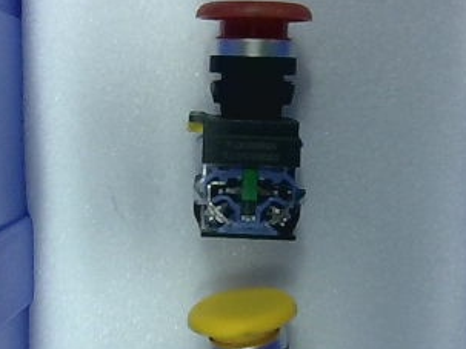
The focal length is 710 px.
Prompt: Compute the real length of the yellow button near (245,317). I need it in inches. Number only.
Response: 1.4

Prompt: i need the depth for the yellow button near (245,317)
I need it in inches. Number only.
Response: 9.6

